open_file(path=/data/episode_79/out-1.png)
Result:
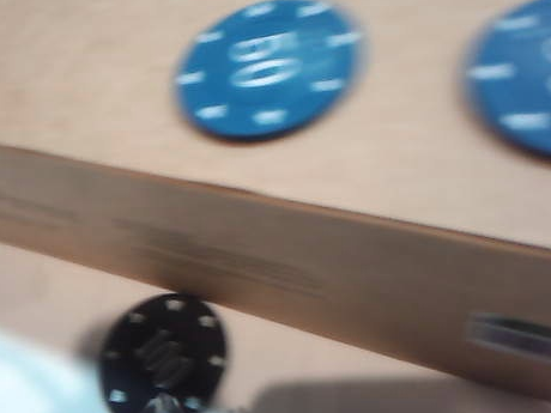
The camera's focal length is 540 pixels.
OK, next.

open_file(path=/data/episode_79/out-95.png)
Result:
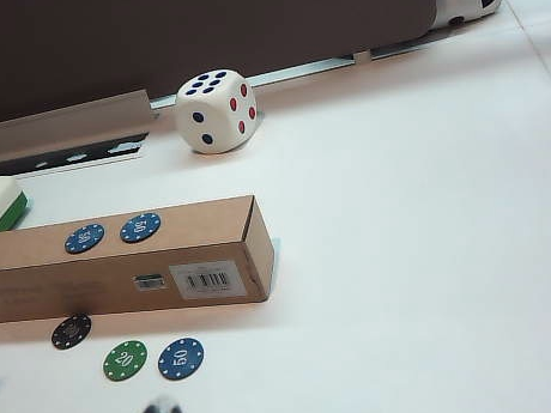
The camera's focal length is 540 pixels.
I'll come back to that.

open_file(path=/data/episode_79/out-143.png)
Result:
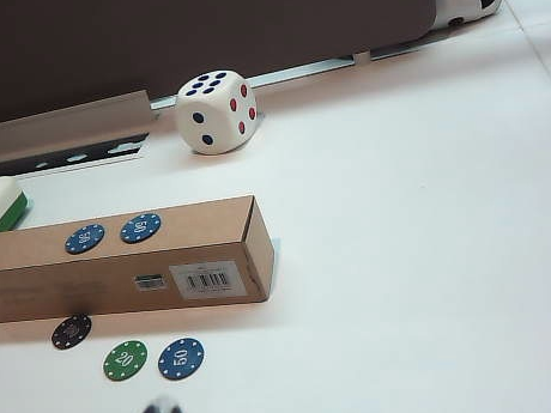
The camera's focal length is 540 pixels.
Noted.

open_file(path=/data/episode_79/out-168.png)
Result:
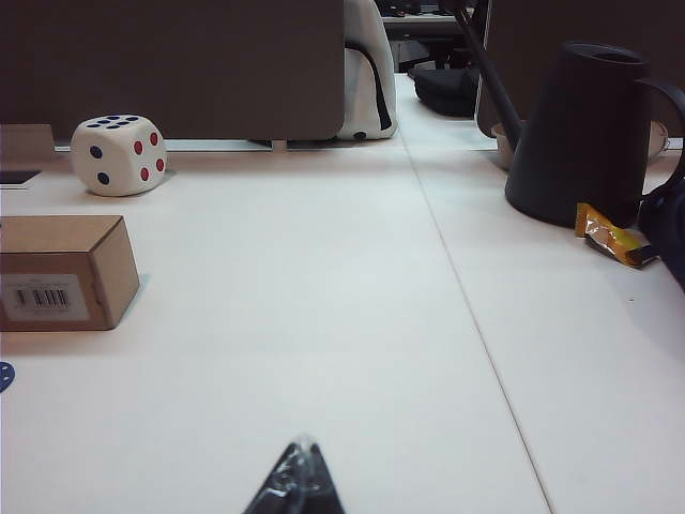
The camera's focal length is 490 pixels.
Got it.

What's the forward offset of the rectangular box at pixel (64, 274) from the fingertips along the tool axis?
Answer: 22.2cm
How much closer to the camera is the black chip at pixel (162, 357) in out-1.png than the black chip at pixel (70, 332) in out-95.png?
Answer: 35.2cm
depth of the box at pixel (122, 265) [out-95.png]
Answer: 47.5cm
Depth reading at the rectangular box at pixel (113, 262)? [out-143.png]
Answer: 47.6cm
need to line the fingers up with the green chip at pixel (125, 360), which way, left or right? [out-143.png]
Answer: left
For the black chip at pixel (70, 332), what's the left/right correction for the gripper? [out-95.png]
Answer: left: 13.2cm
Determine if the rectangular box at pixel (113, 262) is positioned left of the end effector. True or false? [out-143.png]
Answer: true
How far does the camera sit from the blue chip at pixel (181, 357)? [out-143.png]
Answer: 44.0cm
